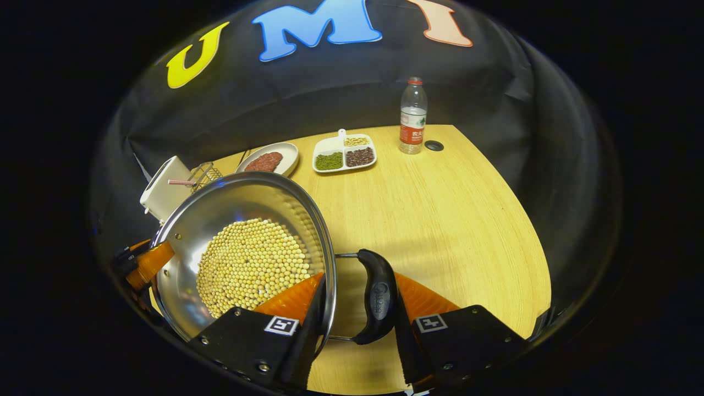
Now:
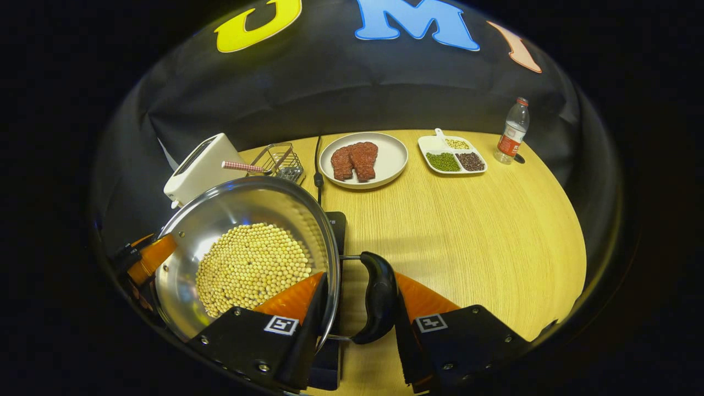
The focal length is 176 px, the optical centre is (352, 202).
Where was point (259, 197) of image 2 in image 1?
moved
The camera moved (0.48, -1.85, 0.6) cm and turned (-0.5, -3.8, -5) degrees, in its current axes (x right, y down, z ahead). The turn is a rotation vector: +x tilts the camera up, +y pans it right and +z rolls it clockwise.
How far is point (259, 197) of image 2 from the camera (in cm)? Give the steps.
In image 1: it moved, so can't triangulate
Depth ≈ 19.6 cm
